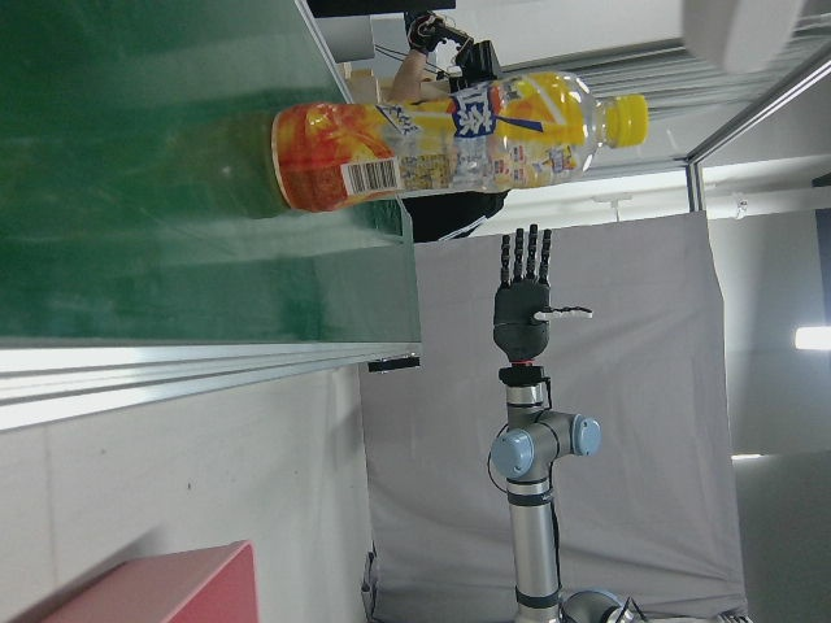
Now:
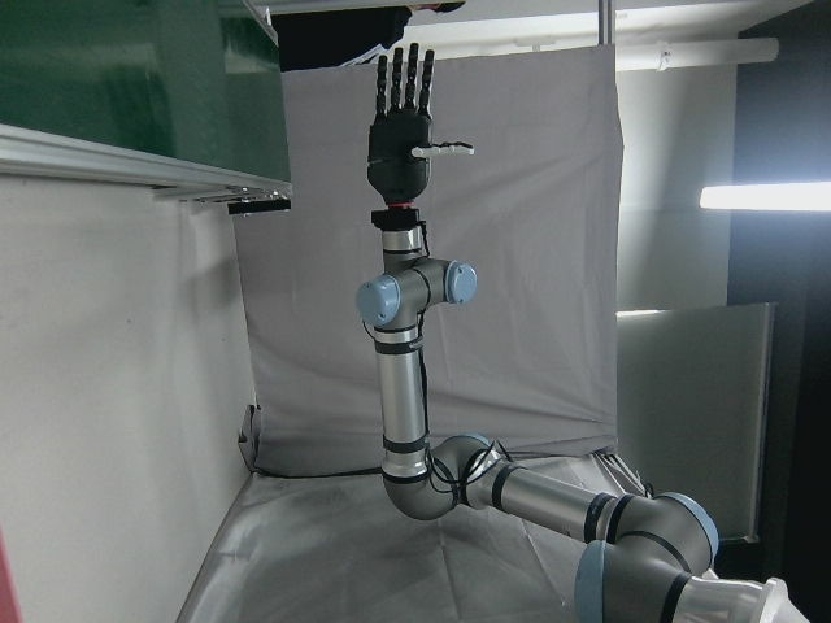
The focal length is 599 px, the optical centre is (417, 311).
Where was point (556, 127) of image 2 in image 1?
[656, 286]
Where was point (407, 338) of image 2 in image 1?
[539, 490]
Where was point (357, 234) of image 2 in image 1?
[471, 385]
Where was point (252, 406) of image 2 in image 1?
[371, 554]
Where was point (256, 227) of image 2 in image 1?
[379, 380]
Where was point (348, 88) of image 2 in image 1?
[463, 256]
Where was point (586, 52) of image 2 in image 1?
[679, 219]
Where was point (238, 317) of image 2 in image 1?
[361, 464]
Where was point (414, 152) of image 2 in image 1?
[537, 316]
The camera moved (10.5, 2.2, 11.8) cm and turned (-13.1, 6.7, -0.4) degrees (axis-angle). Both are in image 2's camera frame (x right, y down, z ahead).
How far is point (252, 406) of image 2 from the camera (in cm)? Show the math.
In image 1: (371, 554)
Lens distortion: small
Corrected for the turn = (371, 554) rotated by (13.1, -6.7, 0.4) degrees = (303, 407)
Parallax in x = 303 − 252 = 51 px
Pixels from centre = 303 − 417 = -114 px
Depth = (focal length × move right − pixels from centre × move ahead) / parallax = (599 × 10.5 − (-114) × 11.8) / 51 = (6289.5 − (-1345.2)) / 51 = 7634.7 / 51 = 149.7 cm
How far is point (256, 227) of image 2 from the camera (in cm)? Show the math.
In image 1: (379, 380)
Lens distortion: small
Corrected for the turn = (379, 380) rotated by (13.1, -6.7, 0.4) degrees = (308, 242)
Parallax in x = 308 − 256 = 52 px
Pixels from centre = 308 − 417 = -109 px
Depth = (focal length × move right − pixels from centre × move ahead) / parallax = (599 × 10.5 − (-109) × 11.8) / 52 = (6289.5 − (-1286.2)) / 52 = 7575.7 / 52 = 145.7 cm
